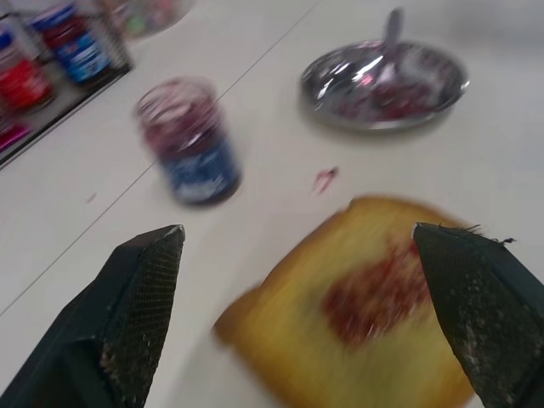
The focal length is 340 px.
For this image, is the camera closer to the point at <203, 373> or not, when compared with the point at <427, 204>? (Y/N)
=> Y
If I drew a straight line from the point at <145, 254> to the point at <230, 343>, how long would it be? (Unit: inches) Just the number.
=> 4.4
Depth of the point at <145, 254> from the viewer? (Unit: inches) Just the number.
=> 2.9
Tell me the distance from the viewpoint to the point at <403, 114>. (Unit: inches) Just the number.
=> 11.0
What's the depth of the point at <331, 219> in this frame? (Unit: inches) Just the number.
=> 8.3
Please determine how far apart the point at <203, 373> and the point at <427, 204> are. (Unit: inches) Just the number.
=> 6.9
In this image, is the point at <271, 218> over 20 in away from the camera? (Y/N)
=> N
Tell me the distance from the viewpoint to the point at <230, 343>. (Unit: inches) Just the number.
=> 6.6
